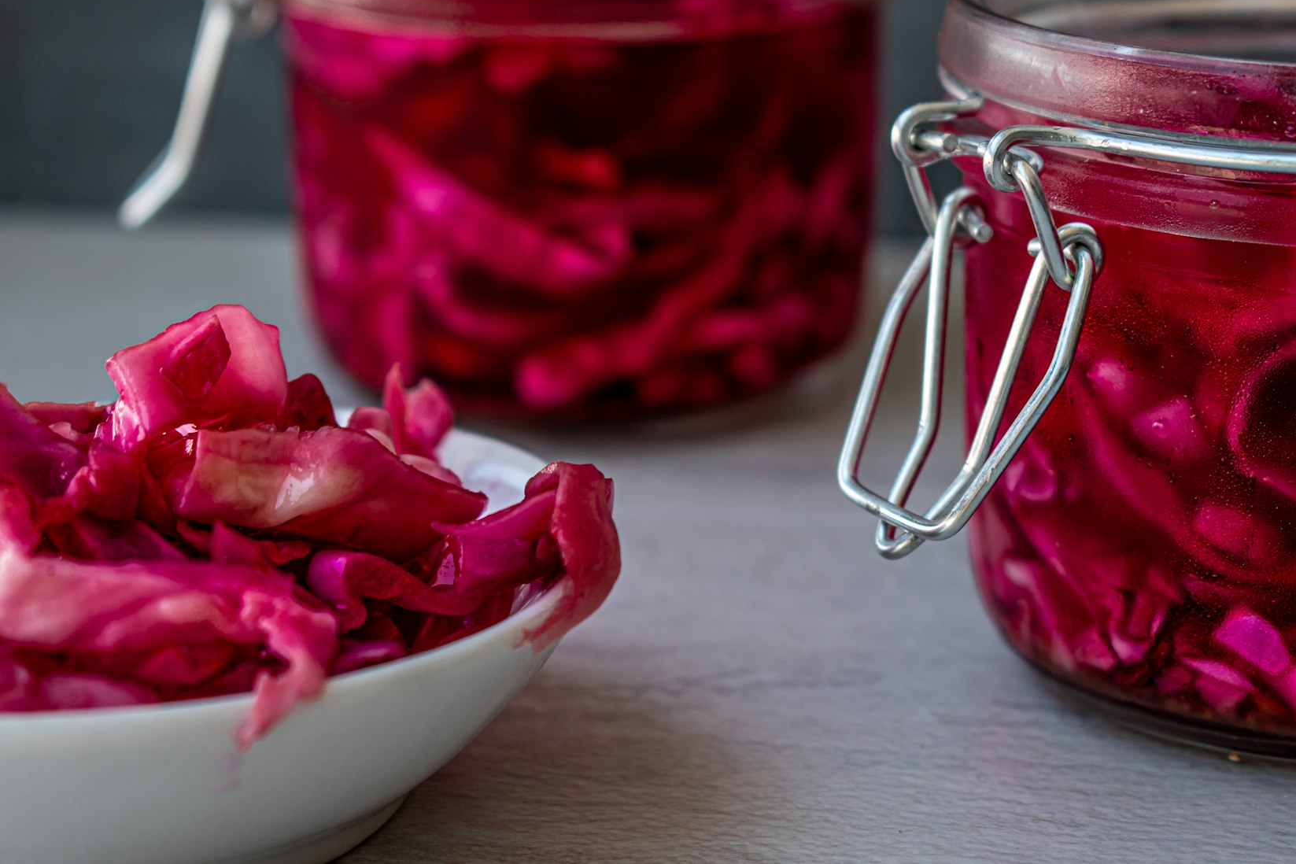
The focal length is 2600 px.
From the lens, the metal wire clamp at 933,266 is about 32.4 cm away.
